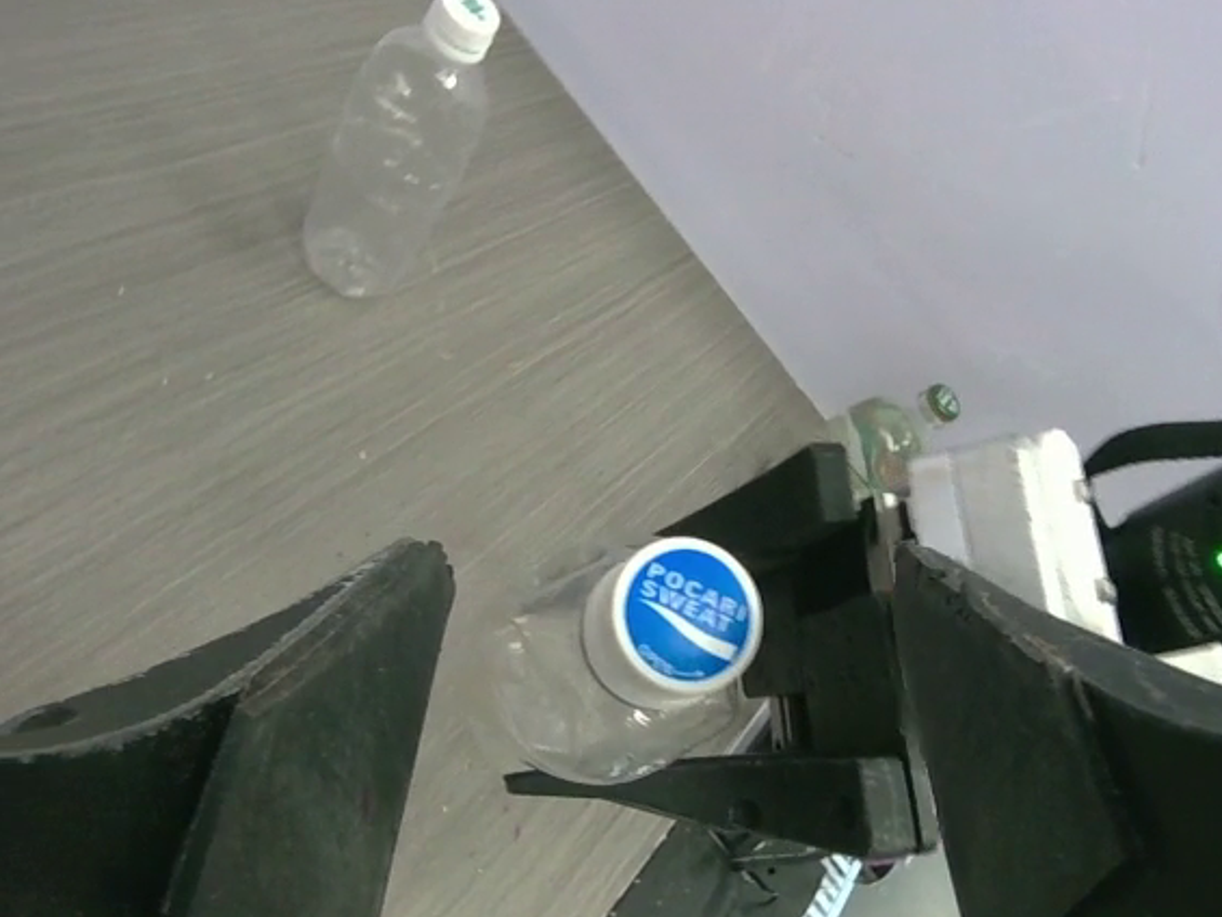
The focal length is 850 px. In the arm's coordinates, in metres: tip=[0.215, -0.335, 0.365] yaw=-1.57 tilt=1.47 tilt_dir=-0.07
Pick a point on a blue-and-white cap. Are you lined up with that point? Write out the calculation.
Blue-and-white cap: pixel (686, 610)
Spot straight below the gripper: (644, 583)
Error right in the picture ≈ 0.009 m
Error up in the picture ≈ -0.004 m
Picture right, in the arm's axes = (cos(yaw), sin(yaw)) = (cos(-1.57), sin(-1.57)) = (0.001, -1.000)
Picture up, in the arm's axes = (-sin(yaw), cos(yaw)) = (1.000, 0.001)
Move = error right · picture right + error up · picture up = 0.009 · (0.001, -1.000) + (-0.004) · (1.000, 0.001) = (-0.004, -0.009) m
Target = tip + move = (0.215, -0.335) + (-0.004, -0.009) = (0.211, -0.344) m
Distance to move = √((-0.004)² + (-0.009)²) = 0.010 m
Lined up (within 0.02 m)? 0.010 < 0.02, so yes
